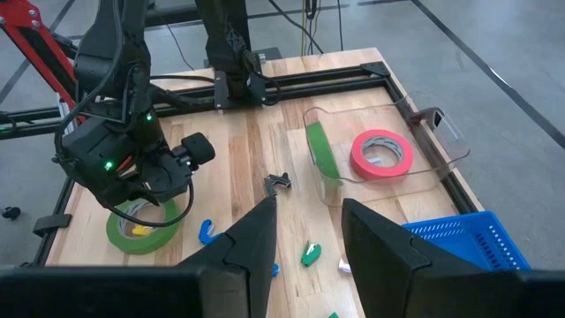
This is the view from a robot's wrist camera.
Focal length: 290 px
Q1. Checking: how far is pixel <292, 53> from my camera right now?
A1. About 92.1 inches

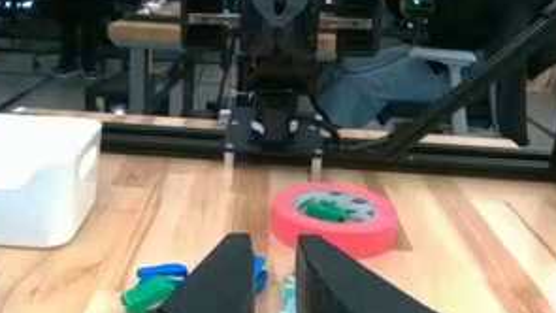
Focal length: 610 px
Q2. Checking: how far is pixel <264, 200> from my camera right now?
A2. About 25.7 inches

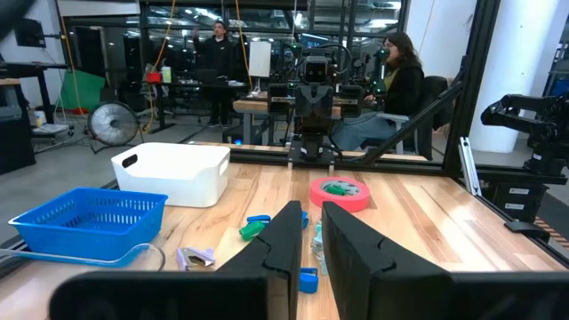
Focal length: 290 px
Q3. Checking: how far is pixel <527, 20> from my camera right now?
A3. About 125.1 inches

